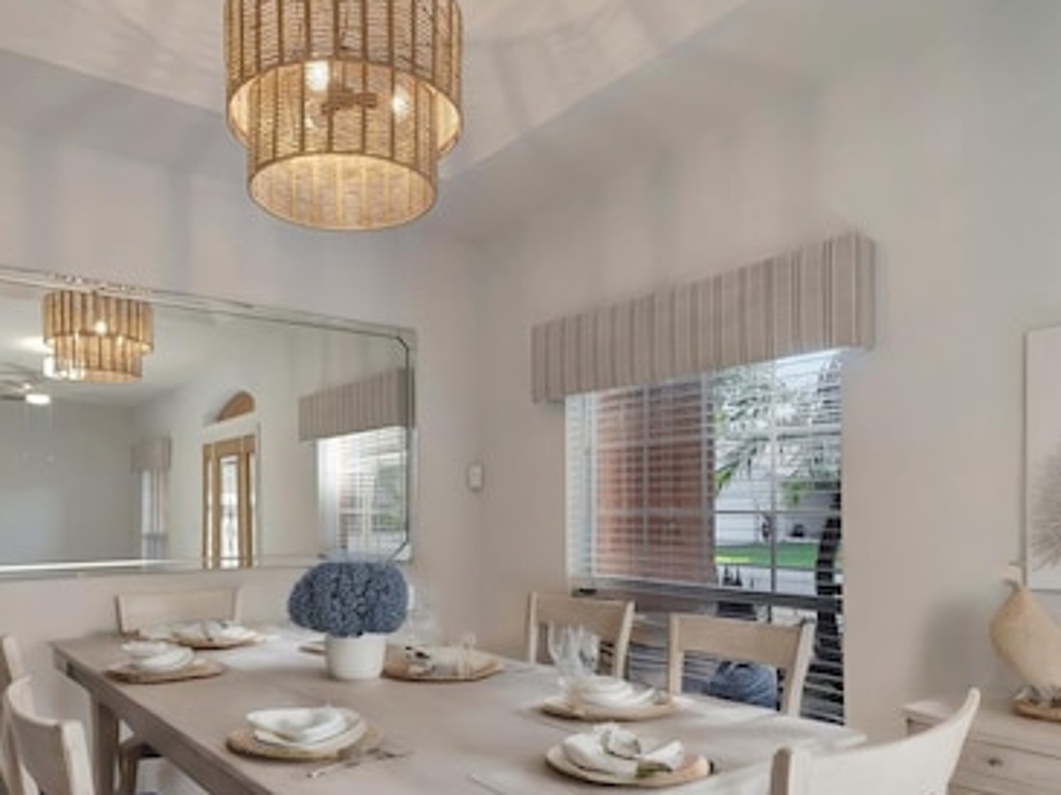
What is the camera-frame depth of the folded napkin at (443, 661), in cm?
223.2
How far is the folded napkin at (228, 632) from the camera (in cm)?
268.2
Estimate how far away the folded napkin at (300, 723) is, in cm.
153.2
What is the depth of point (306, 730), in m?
1.504
